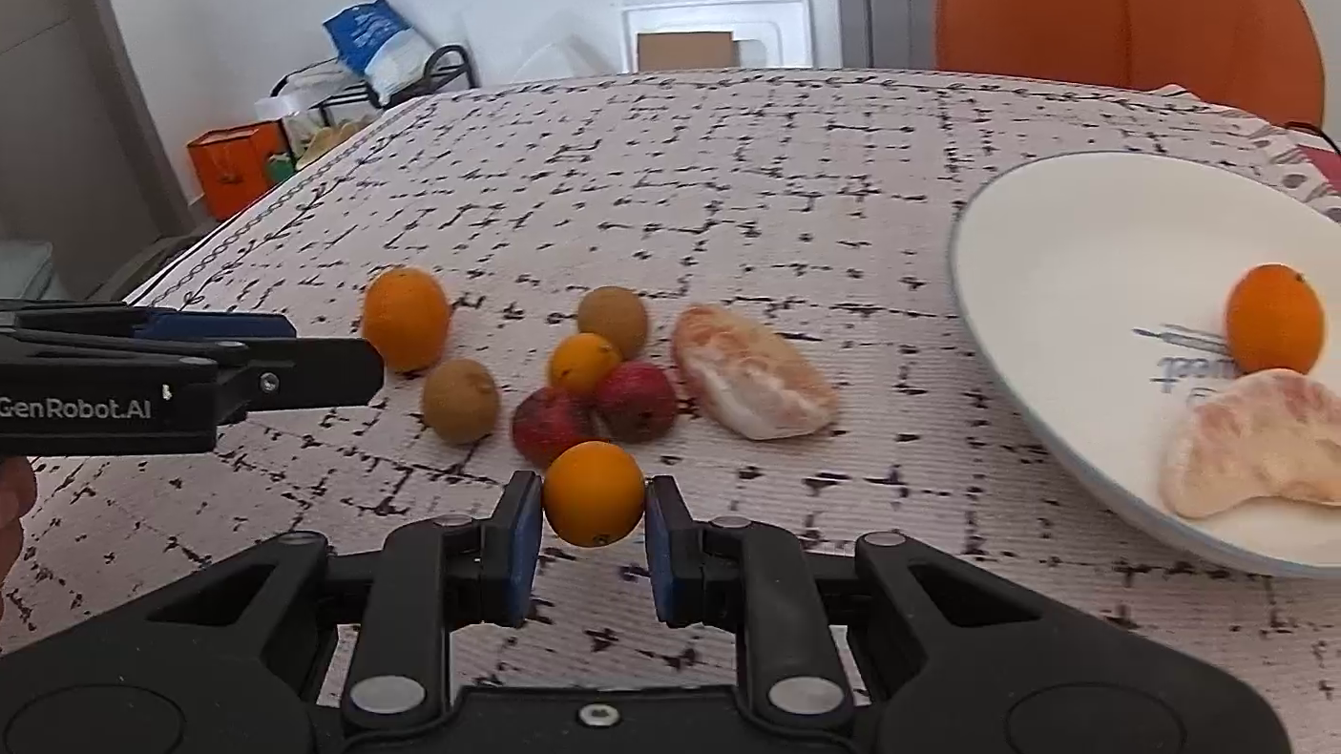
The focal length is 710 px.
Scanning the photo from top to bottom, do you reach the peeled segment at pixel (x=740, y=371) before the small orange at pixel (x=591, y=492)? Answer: Yes
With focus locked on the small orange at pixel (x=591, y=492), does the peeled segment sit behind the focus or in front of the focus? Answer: Behind the focus
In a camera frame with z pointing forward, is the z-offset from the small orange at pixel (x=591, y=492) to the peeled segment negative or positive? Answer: Positive
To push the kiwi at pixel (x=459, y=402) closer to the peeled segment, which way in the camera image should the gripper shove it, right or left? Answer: Right
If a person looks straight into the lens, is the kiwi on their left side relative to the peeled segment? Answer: No
